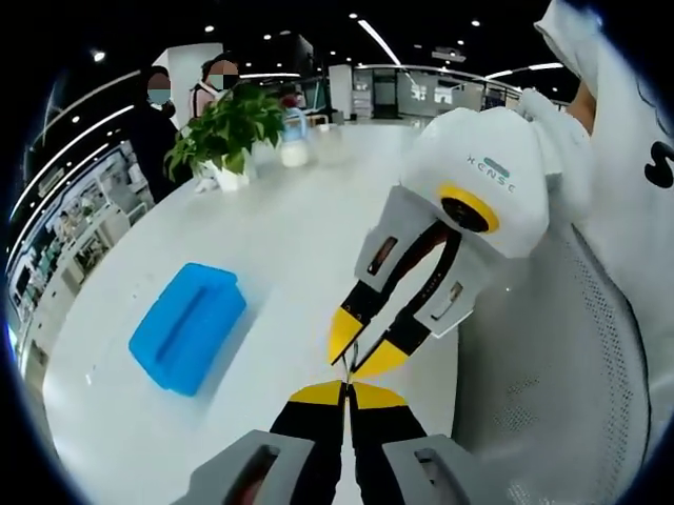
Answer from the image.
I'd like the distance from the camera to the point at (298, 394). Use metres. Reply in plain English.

The range from the camera to the point at (298, 394) is 0.085 m.

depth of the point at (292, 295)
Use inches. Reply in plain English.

The point at (292, 295) appears at a camera distance of 11.7 in.

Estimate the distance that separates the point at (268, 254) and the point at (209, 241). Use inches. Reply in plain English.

The direct distance between the point at (268, 254) and the point at (209, 241) works out to 7.1 in.

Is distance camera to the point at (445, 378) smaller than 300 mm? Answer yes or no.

yes

